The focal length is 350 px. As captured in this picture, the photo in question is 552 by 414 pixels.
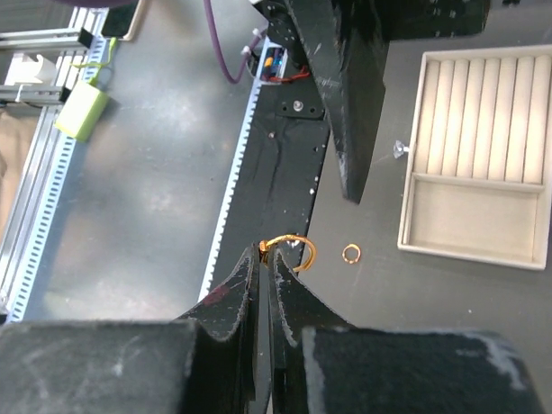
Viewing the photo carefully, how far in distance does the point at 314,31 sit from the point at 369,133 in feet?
0.17

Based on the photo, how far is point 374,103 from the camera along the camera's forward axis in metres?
0.15

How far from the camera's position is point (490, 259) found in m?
0.35

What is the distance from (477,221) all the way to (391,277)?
0.355ft

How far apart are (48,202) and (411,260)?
624mm

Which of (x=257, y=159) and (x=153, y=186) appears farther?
(x=153, y=186)

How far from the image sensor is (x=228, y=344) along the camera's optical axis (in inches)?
1.63

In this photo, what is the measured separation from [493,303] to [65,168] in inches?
27.20

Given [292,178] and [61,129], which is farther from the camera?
[61,129]

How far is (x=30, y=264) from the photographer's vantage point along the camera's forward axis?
629mm

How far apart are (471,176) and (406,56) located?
0.18m

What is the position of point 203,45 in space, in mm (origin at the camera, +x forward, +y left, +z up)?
(574, 118, 264)

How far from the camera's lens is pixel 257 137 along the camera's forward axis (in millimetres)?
498

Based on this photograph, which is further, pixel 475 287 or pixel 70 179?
pixel 70 179

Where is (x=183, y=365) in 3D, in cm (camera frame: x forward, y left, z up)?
(3.1, 0.8, -1.4)

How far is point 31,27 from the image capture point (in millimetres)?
775

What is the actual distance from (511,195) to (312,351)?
0.41 m

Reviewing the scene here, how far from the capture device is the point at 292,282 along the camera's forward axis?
4.08 inches

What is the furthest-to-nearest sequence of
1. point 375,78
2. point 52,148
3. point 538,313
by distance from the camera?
point 52,148 > point 538,313 > point 375,78

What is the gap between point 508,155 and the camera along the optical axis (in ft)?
1.20

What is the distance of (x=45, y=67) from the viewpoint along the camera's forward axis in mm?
700

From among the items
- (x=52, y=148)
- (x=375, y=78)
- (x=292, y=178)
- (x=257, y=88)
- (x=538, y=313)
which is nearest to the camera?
(x=375, y=78)

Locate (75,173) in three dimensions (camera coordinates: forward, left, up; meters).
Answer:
(0.628, 0.361, 0.061)
